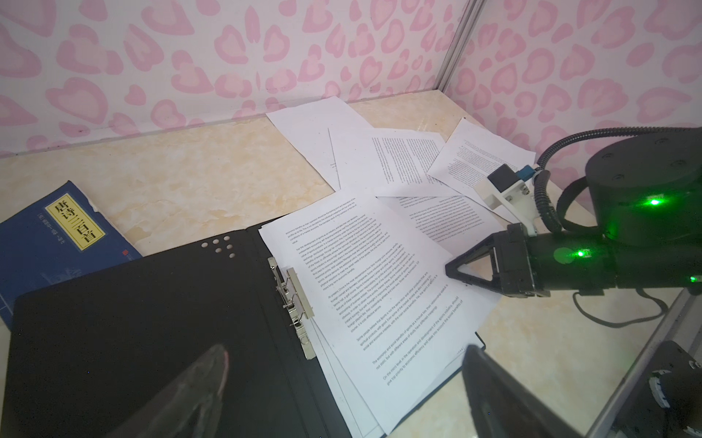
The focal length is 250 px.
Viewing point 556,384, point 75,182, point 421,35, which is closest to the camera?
point 556,384

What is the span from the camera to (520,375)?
327mm

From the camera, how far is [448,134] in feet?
2.134

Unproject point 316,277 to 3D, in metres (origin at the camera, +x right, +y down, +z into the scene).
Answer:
(-0.038, 0.080, 0.355)

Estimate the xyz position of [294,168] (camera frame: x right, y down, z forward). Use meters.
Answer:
(-0.095, -0.091, 0.482)

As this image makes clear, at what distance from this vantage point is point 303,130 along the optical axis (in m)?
0.556

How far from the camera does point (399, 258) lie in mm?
399

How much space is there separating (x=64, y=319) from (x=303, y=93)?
566 millimetres

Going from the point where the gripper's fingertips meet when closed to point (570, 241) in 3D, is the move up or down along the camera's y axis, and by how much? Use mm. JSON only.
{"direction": "up", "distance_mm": 30}

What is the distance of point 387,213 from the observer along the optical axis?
45.0 centimetres

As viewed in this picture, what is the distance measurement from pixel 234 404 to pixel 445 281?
318 millimetres

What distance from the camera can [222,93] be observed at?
1.718 ft

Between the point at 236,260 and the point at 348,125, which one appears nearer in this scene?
the point at 236,260

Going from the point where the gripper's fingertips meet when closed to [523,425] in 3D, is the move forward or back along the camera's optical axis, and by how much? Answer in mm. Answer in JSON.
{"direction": "back", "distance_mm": 31}

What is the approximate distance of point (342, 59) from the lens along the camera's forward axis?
1.989 feet

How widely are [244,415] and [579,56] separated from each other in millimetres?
872

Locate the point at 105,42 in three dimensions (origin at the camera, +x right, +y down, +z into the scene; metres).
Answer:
(-0.373, -0.261, 0.387)

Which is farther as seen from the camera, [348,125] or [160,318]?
[348,125]

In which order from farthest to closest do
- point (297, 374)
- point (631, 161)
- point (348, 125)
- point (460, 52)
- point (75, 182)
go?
point (460, 52), point (348, 125), point (75, 182), point (297, 374), point (631, 161)

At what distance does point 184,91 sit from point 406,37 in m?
0.554

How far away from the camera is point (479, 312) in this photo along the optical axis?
36.9 cm

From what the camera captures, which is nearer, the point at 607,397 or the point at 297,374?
the point at 297,374

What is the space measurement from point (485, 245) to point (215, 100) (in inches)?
22.26

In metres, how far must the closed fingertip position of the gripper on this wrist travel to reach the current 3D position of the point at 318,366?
0.231

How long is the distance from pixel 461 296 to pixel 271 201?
1.120ft

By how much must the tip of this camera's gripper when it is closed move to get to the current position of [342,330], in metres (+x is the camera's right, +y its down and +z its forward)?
(0.000, 0.086, 0.226)

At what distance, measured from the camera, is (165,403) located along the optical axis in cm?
6.7
